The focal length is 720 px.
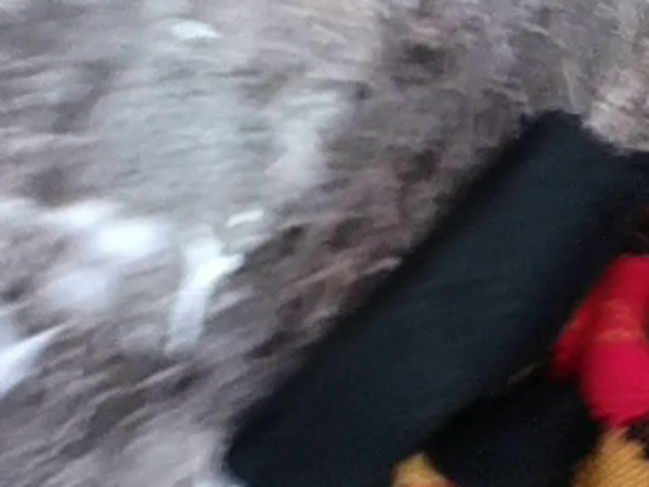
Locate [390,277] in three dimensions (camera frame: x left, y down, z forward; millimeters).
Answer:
(-11, 6, 119)

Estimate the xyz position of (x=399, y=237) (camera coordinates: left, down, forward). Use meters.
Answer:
(-0.012, -0.001, 0.119)

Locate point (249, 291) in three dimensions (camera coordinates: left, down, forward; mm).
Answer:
(12, 7, 111)

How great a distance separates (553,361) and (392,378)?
0.03 m

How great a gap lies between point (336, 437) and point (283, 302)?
0.02m

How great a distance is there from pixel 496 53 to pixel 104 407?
0.09 metres

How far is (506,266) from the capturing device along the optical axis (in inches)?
4.47

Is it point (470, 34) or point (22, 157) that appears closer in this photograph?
point (22, 157)

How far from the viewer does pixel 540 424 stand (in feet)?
0.38

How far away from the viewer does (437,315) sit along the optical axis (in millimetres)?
113

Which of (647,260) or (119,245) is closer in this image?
(119,245)

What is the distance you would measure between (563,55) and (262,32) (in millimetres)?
58

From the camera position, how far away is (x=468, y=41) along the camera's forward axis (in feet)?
0.39

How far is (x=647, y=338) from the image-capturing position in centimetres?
12.1

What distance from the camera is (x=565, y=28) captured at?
0.410ft

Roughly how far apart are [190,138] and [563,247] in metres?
0.06

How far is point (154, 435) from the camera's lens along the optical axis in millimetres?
109

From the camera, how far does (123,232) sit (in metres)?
0.10

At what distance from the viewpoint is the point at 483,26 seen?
119mm

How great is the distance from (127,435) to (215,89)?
2.14 inches

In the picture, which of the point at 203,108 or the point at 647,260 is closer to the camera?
the point at 203,108
